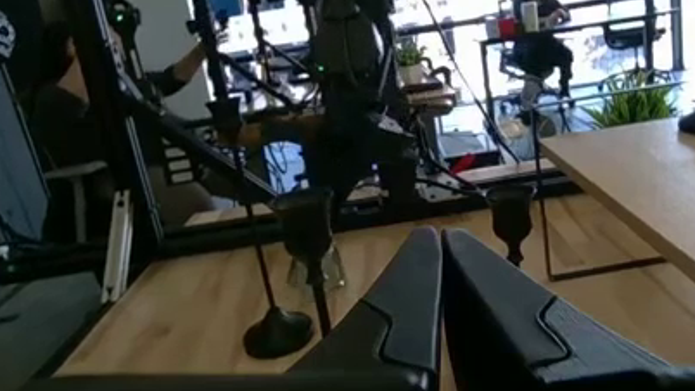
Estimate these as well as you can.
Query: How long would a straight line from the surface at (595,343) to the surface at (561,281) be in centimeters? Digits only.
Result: 52.3
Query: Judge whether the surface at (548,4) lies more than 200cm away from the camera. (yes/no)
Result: yes
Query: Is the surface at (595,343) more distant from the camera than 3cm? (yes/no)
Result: yes
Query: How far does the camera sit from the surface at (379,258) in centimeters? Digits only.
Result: 68.3
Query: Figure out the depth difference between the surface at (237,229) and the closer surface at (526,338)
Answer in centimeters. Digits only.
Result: 76.2
